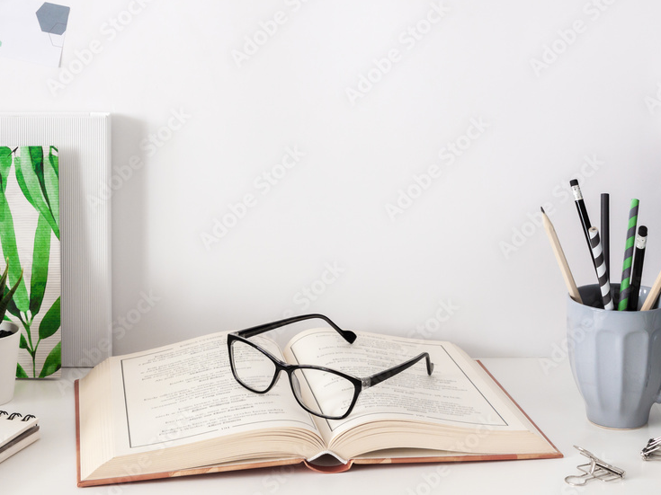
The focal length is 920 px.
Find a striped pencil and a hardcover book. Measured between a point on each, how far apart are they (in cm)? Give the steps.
Striped pencil: at (629, 256), depth ~ 70.0 cm
Hardcover book: at (273, 426), depth ~ 62.4 cm
Gap across the image ~ 28.8 cm
Depth gap = 70.0 - 62.4 = 7.6 cm
Distance = sqrt(gap across the image**2 + depth gap**2) = sqrt(28.8**2 + 7.6**2) = 29.8 cm
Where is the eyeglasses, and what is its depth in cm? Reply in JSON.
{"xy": [319, 379], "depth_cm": 70.5}
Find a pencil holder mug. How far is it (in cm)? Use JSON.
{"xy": [622, 357], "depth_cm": 66.8}
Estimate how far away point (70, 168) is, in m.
0.784
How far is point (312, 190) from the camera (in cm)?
81.3
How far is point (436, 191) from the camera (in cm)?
81.5
